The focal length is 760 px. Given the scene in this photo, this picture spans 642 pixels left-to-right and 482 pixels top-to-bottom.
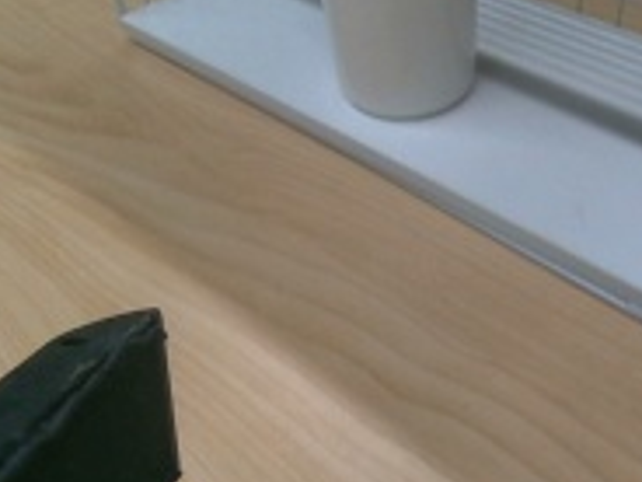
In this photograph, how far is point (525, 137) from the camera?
32.5cm

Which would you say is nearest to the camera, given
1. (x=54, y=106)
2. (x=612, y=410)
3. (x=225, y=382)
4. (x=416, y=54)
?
(x=612, y=410)

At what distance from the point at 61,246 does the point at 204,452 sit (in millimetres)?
130

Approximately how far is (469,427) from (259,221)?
0.446 feet

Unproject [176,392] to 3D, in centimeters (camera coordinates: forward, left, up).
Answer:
(27.7, 5.0, -5.4)

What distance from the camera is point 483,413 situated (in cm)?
25.1

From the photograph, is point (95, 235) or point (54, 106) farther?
point (54, 106)

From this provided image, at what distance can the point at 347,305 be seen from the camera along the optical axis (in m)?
0.294

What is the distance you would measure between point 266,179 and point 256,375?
0.360 feet

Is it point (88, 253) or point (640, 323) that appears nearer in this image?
point (640, 323)

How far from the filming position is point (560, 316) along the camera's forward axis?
0.274 meters

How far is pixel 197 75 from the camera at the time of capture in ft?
1.395

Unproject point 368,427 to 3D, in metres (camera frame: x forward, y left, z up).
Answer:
(0.254, -0.016, -0.063)

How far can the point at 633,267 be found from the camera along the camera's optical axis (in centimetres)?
26.4

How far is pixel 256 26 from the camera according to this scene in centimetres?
42.7

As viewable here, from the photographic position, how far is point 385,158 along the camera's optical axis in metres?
0.333

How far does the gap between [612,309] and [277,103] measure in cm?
18.8

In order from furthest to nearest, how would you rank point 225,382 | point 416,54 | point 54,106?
point 54,106, point 416,54, point 225,382

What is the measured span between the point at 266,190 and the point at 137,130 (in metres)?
0.086

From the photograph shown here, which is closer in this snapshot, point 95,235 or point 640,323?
point 640,323

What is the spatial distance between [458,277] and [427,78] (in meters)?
0.090

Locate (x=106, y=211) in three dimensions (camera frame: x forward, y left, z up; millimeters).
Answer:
(357, 93, 13)

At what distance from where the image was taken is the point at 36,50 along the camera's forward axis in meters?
0.471
